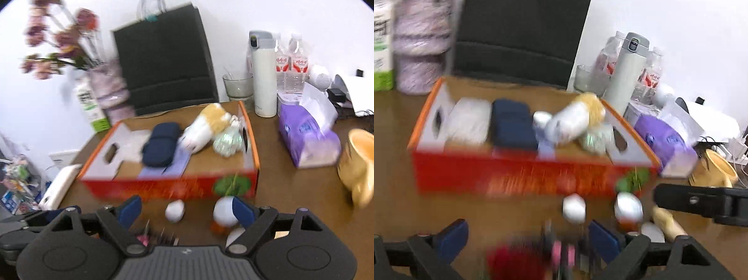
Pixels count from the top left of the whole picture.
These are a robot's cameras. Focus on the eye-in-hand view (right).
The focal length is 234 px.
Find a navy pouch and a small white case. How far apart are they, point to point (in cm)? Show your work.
Navy pouch: at (513, 127), depth: about 36.8 cm
Small white case: at (573, 207), depth: about 28.3 cm
Gap in the image plane: about 13.9 cm
Depth gap = 36.8 - 28.3 = 8.5 cm
Distance = sqrt(gap in the image plane^2 + depth gap^2) = sqrt(13.9^2 + 8.5^2) = 16.3 cm
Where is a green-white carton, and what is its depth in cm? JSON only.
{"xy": [378, 43], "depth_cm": 38.1}
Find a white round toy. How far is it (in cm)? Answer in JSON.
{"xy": [628, 205], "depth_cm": 29.7}
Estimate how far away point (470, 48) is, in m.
0.423
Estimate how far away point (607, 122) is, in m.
0.434
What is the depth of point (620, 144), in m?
0.392
